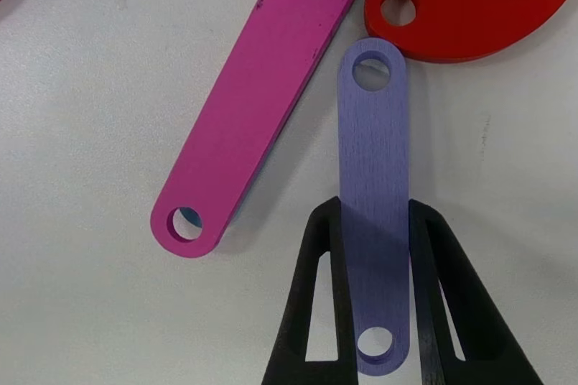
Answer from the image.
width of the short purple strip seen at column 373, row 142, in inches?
0.6
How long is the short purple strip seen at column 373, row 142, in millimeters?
88
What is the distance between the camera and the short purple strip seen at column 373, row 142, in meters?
0.113
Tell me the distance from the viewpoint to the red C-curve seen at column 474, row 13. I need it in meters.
0.118
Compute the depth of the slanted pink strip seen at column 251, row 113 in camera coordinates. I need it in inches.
4.8
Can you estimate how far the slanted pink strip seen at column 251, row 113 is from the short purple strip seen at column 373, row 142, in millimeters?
34
